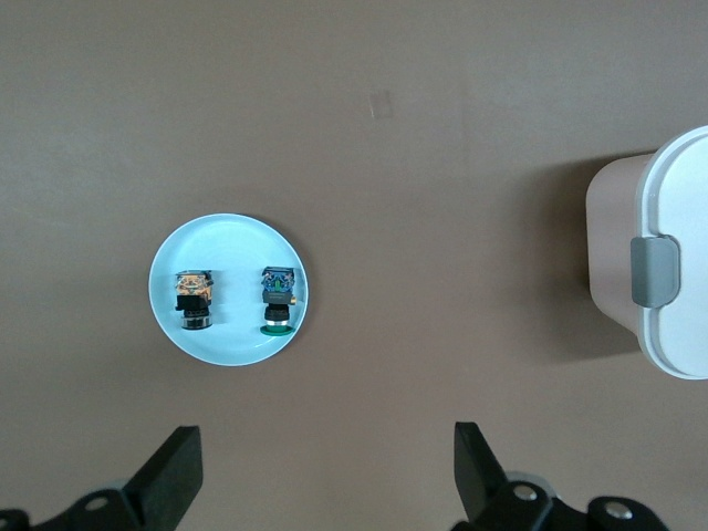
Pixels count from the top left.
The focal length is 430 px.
[request] pointing at the blue plate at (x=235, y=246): required horizontal and vertical move
Roughly is fine.
[reply] Left by 5 inches / up by 2 inches.
[request] Along the gripper's pointing direction, would the blue plate lie beyond a 7 inches advance?
[reply] Yes.
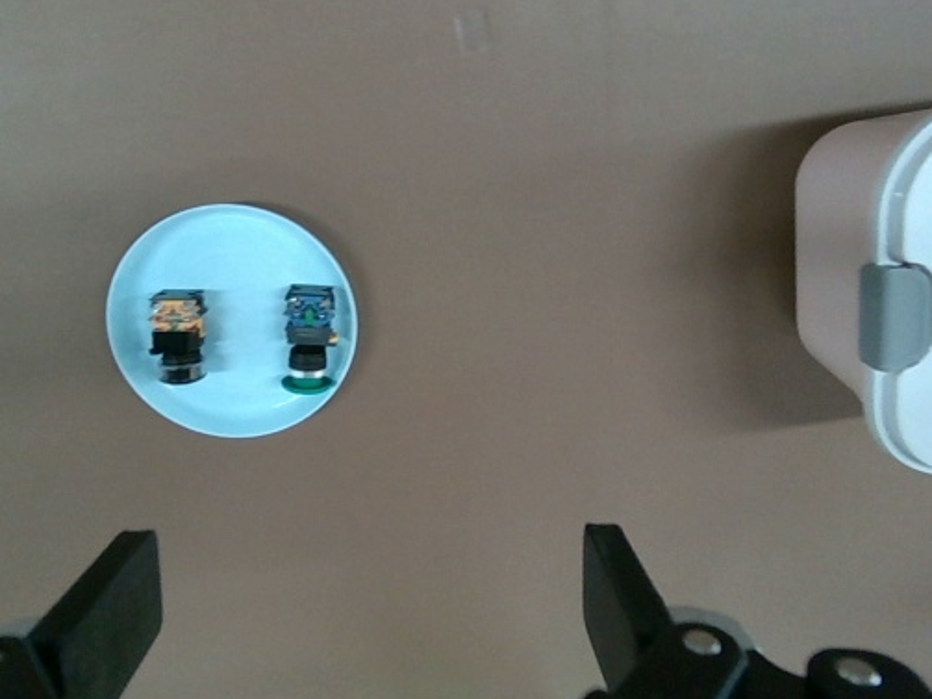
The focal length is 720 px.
[request] pointing at the blue plate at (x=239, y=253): required horizontal and vertical move
Roughly is fine.
[reply] Left by 5 inches / up by 2 inches.
[request] Along the gripper's pointing direction, would the blue plate lie beyond a 20 inches advance?
[reply] No.
